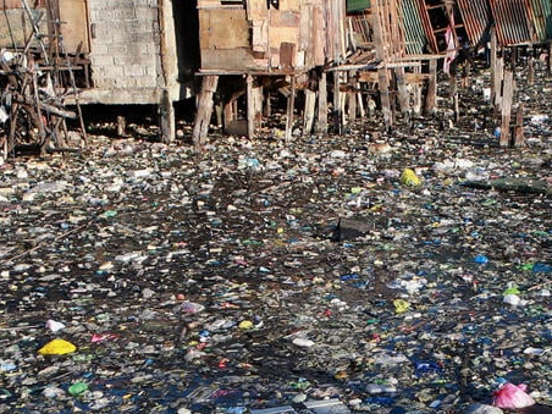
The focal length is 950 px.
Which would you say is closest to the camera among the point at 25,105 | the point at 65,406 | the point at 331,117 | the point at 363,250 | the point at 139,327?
the point at 65,406

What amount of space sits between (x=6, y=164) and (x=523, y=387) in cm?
928

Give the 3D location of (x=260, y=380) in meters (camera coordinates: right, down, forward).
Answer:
(-0.09, 1.13, 6.34)

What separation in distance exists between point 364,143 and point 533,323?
8.00 meters

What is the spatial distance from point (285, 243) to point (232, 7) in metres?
6.12

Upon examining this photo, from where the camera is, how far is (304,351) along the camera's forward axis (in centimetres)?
680

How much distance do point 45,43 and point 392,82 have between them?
7145 mm

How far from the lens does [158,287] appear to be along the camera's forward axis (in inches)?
327

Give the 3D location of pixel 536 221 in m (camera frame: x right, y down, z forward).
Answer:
(2.80, 0.16, 10.01)

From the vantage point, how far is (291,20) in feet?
49.2

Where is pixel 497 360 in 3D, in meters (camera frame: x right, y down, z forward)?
(1.51, 1.05, 6.39)

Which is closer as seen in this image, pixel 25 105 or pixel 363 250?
pixel 363 250

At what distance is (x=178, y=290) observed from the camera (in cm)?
823

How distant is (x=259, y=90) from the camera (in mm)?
15707

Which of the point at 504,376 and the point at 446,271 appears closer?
the point at 504,376

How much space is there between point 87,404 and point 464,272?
3.66 meters

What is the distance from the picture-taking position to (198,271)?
871 centimetres

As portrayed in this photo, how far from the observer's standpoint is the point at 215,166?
43.1ft

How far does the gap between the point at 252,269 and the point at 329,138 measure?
6900 mm

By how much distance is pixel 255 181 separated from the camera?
12259mm

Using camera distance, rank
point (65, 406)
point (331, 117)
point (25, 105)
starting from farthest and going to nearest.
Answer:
point (331, 117), point (25, 105), point (65, 406)

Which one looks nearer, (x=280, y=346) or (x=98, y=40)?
(x=280, y=346)

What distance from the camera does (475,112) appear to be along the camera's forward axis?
18119 millimetres
